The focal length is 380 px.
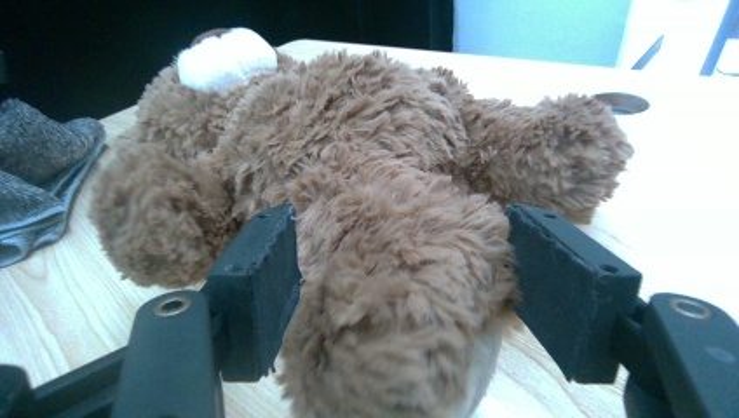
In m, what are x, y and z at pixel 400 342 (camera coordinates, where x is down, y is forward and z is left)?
(0.025, 0.072, -0.006)

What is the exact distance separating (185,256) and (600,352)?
137 mm

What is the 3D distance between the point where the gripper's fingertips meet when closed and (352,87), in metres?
0.08

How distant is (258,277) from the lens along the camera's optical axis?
0.231 ft

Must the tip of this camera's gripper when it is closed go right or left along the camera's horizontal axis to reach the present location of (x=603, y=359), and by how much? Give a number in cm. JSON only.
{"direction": "right", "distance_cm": 3.5}

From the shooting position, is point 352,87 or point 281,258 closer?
point 281,258

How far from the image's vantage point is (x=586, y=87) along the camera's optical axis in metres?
0.38

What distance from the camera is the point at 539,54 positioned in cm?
163.5

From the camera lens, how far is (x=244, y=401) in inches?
6.78

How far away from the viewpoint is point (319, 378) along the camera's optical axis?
0.08 meters

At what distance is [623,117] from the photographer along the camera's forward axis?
32.2 centimetres

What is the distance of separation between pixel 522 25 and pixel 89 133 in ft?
5.54

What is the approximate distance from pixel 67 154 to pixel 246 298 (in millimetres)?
377

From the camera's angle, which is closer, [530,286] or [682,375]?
[682,375]

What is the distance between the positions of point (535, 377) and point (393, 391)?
0.401 ft

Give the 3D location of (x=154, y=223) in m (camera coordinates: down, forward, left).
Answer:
(0.005, 0.133, 0.076)

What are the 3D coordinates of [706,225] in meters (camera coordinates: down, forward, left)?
(0.010, 0.215, -0.193)

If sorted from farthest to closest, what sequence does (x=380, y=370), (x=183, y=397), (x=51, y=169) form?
(x=51, y=169), (x=380, y=370), (x=183, y=397)

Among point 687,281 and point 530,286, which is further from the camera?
point 687,281

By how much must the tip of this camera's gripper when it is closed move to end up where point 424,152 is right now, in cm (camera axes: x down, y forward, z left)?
(-3.0, 4.4, -1.4)

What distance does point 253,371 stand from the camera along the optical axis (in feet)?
0.23

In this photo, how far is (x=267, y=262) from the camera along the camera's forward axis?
0.07 m

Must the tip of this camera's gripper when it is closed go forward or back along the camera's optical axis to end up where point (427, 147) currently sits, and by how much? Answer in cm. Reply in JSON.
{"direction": "forward", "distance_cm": 4.8}

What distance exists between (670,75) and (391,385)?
45.3 centimetres

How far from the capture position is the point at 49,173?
1.090 ft

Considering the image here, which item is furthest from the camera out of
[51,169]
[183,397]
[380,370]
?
[51,169]

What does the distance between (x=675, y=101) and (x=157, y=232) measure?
409mm
